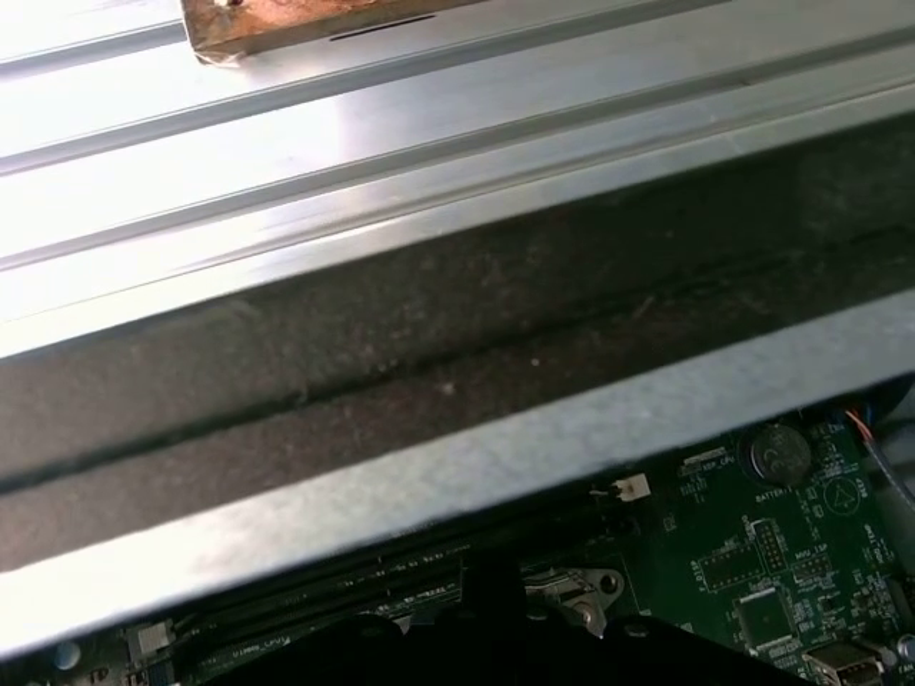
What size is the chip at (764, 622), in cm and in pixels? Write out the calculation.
True size ~ 1.6 cm
Opposite edges: (754, 593), (772, 643)
Size in the image = sqrt((772 - 754)**2 + (643 - 593)**2) = 53 px
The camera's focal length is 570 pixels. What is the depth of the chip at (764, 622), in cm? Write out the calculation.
Depth = focal length * true size / size in the image = 570 * 1.6 / 53 = 17.2 cm
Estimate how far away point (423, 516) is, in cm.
3.8
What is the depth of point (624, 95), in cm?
22.8
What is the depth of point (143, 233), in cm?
21.2
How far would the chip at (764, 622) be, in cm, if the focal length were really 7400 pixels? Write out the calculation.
Depth = focal length * true size / size in the image = 7400 * 1.6 / 53 = 223.4 cm
